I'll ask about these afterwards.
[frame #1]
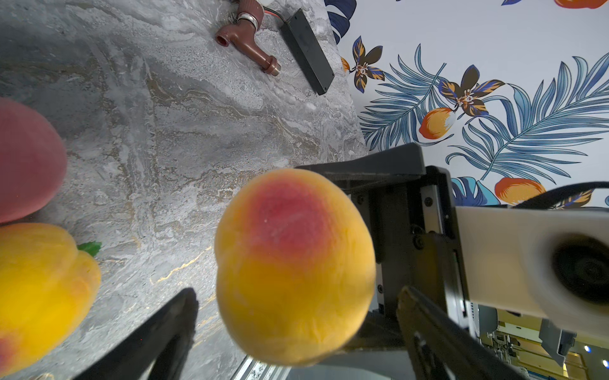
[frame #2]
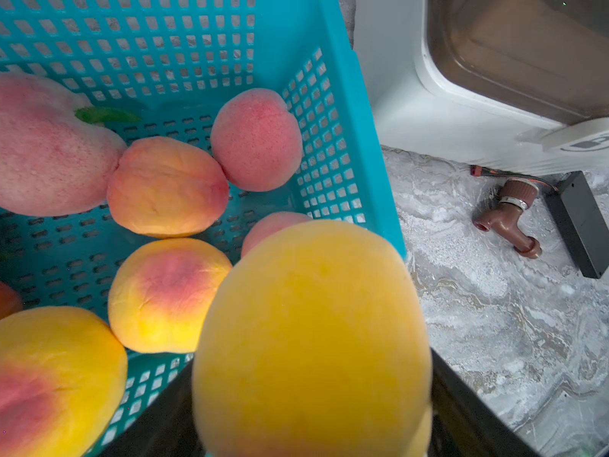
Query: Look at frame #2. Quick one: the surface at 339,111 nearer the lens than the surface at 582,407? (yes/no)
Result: yes
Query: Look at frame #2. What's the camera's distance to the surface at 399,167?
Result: 0.30 meters
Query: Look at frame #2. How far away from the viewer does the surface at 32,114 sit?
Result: 0.15 meters
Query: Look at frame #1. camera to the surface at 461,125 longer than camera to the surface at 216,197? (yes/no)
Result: yes
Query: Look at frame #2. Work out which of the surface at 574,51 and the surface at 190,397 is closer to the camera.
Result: the surface at 190,397
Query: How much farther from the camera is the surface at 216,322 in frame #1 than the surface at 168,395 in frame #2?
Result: 0.19 meters
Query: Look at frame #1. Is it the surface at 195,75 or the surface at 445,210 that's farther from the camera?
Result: the surface at 195,75
